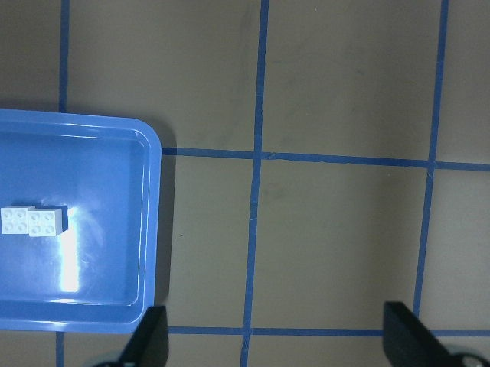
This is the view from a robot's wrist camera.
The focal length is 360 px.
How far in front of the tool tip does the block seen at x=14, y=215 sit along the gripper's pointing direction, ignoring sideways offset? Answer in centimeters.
26.9

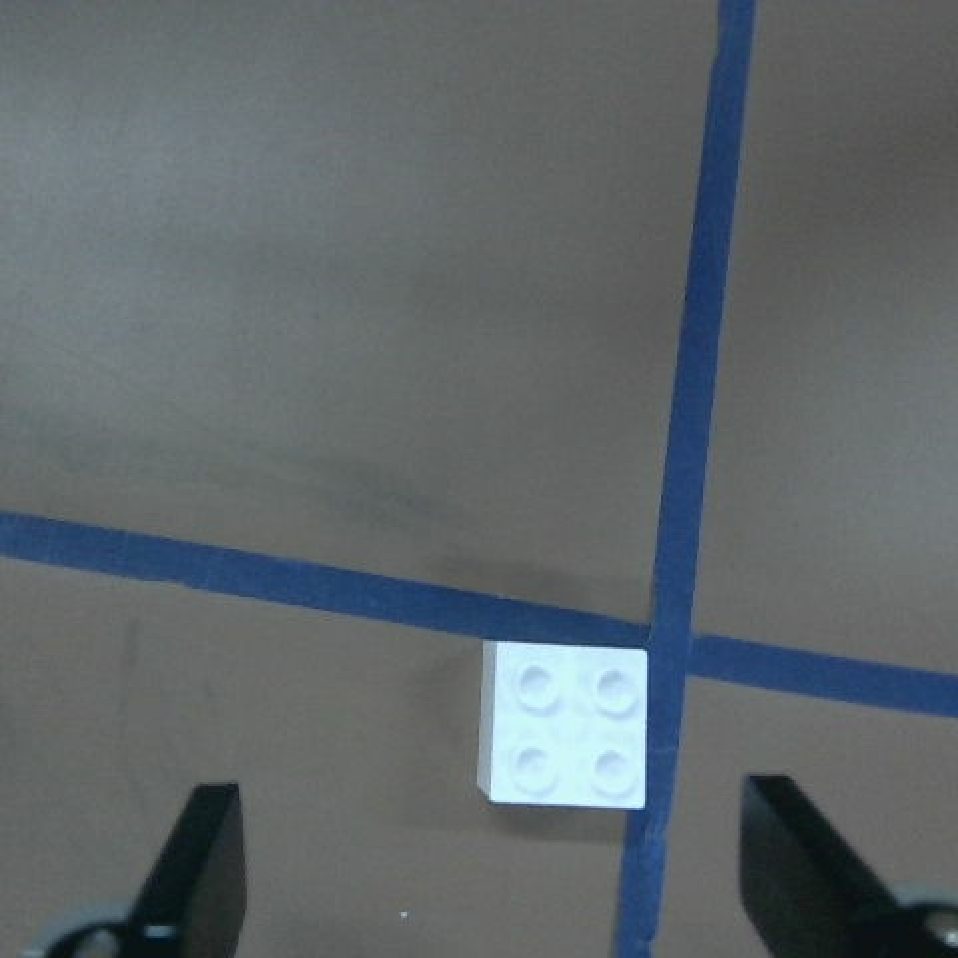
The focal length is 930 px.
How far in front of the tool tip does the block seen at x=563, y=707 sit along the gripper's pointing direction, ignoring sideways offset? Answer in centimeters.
3.1

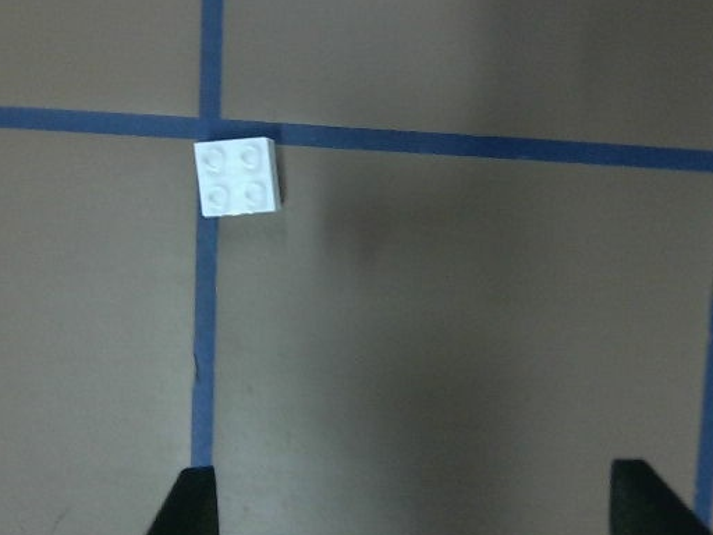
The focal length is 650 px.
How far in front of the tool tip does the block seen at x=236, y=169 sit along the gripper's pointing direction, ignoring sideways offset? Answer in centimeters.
12.8

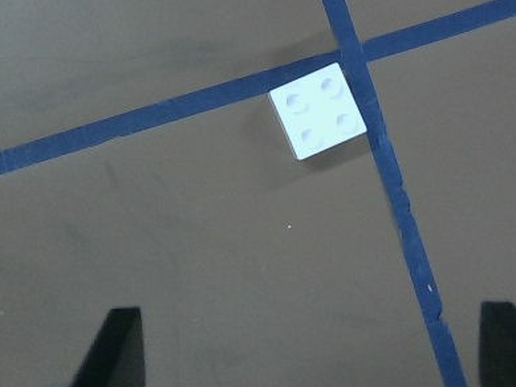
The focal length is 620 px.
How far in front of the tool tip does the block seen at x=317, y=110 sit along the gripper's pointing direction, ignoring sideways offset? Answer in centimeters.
10.6

